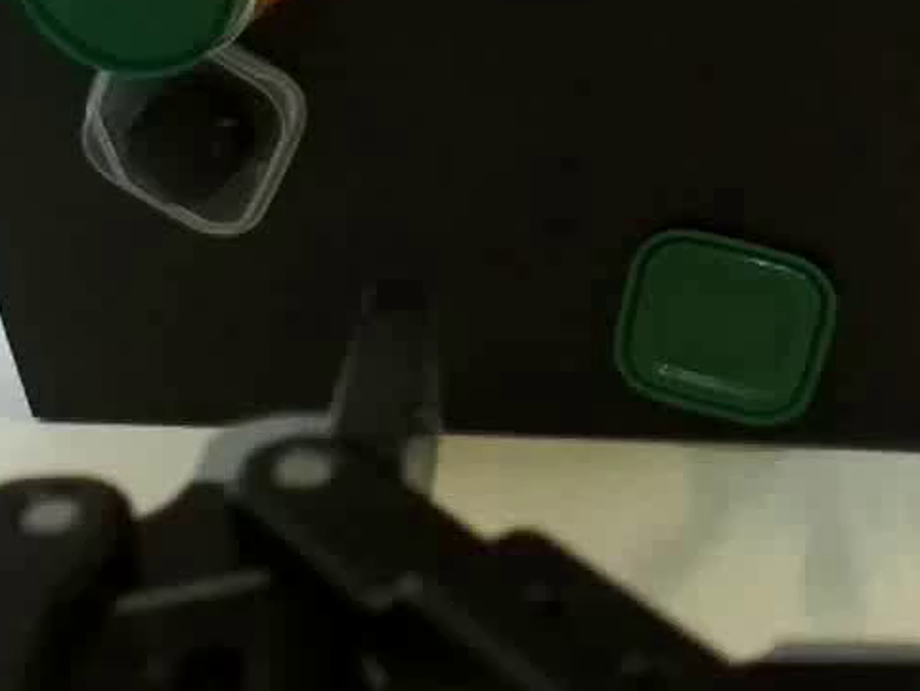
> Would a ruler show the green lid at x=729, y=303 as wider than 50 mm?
Yes.
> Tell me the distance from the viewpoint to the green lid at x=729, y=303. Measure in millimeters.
The depth is 620 mm.
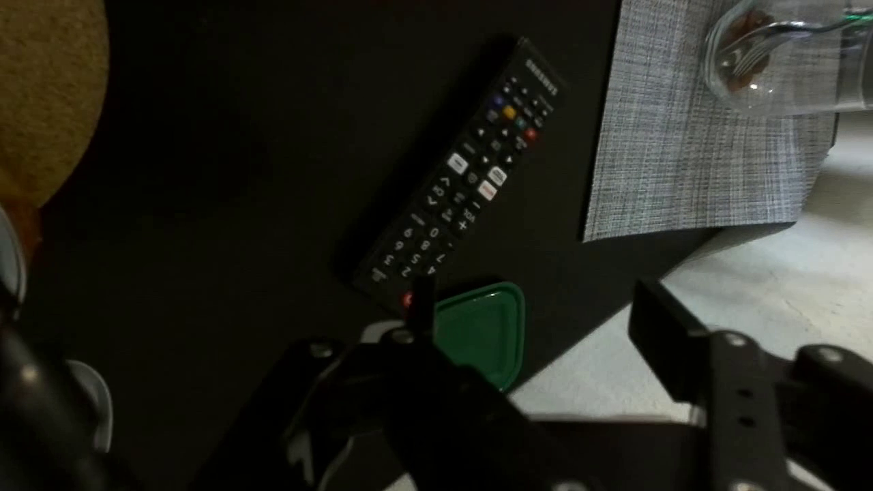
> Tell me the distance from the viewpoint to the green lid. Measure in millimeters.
The depth is 329 mm.
